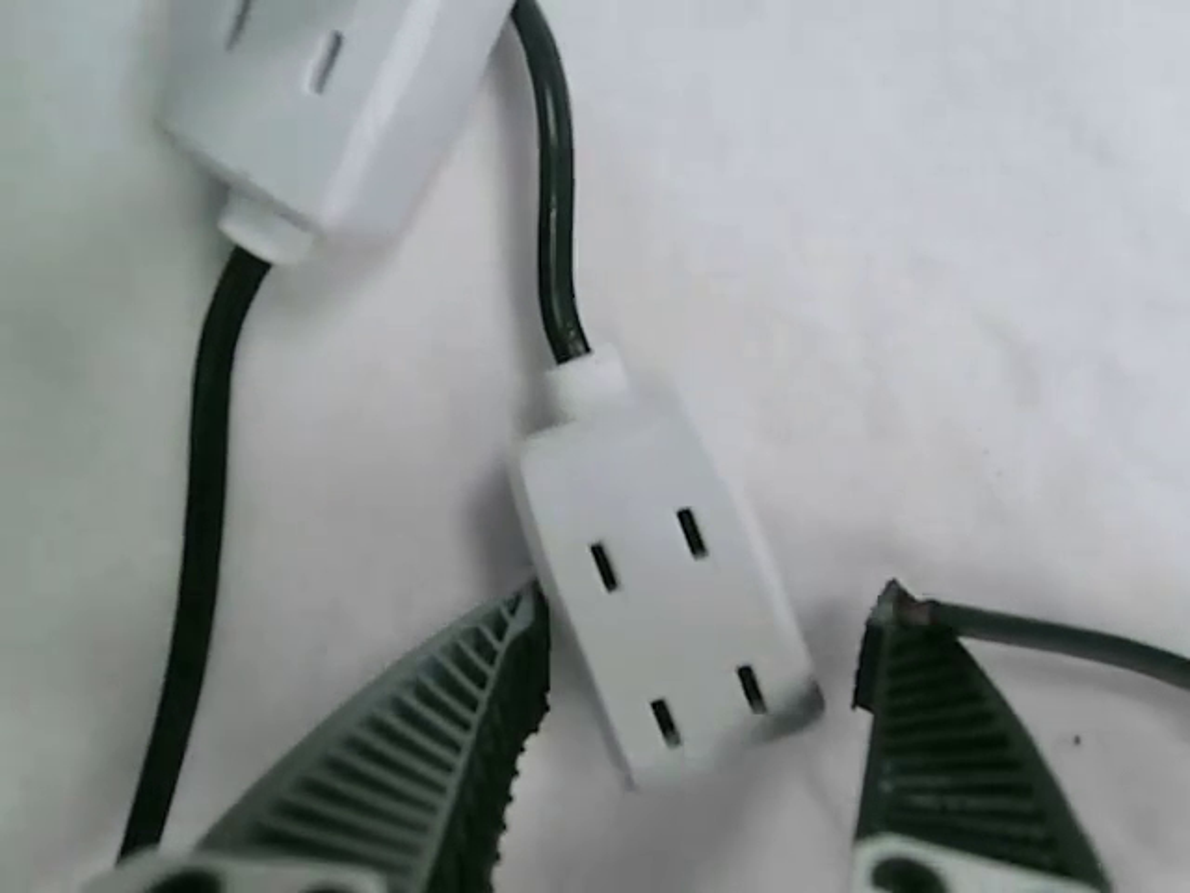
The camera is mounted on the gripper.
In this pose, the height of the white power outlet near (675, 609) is 2.0 cm.
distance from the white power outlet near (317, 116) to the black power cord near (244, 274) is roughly 3.3 cm
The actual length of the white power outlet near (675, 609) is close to 5.8 cm.
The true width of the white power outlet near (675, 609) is 2.9 cm.
